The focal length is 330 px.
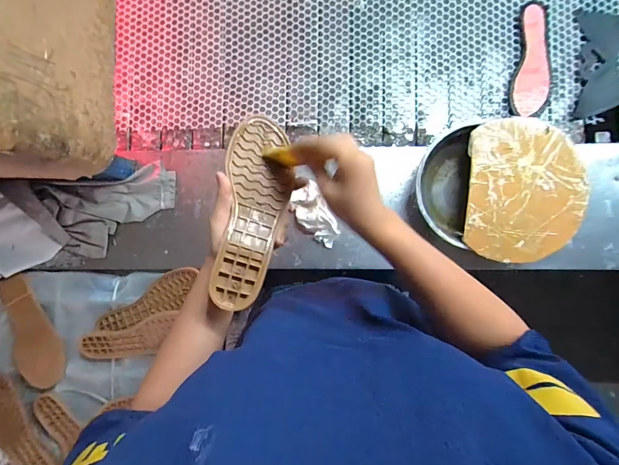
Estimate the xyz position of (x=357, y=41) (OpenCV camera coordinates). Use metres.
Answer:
(0.098, -0.389, 0.675)

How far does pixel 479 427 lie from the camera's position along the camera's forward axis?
0.687ft

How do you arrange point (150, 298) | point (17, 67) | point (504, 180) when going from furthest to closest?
point (150, 298), point (504, 180), point (17, 67)

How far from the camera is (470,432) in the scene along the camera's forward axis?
0.675ft

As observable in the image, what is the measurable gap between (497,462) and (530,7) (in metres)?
0.81

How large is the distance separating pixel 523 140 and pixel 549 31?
290 millimetres

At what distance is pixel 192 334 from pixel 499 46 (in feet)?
2.51

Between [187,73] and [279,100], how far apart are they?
7.98 inches

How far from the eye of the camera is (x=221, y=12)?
698mm

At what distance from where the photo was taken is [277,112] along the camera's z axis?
2.199 ft

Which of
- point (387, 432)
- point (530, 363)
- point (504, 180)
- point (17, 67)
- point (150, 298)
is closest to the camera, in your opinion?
point (387, 432)

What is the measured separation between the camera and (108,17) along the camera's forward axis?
54.4cm

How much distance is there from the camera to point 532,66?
2.127 feet

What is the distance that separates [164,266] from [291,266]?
255 millimetres

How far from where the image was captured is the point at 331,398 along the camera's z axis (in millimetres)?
231

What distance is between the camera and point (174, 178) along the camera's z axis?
0.67 metres

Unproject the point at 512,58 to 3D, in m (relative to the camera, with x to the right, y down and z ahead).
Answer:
(0.406, -0.347, 0.657)

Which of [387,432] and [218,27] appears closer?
[387,432]

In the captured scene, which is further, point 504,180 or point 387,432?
point 504,180

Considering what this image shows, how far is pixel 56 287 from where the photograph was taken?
686 mm

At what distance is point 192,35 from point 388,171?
1.630 feet

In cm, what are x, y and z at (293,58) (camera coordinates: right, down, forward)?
(-3.3, -35.5, 68.0)
